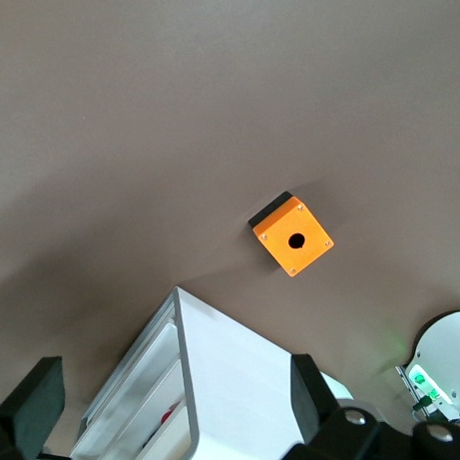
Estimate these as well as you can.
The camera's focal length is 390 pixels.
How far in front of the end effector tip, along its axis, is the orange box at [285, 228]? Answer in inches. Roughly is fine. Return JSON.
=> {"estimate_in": 13}
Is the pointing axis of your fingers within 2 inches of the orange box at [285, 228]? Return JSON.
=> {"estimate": false}
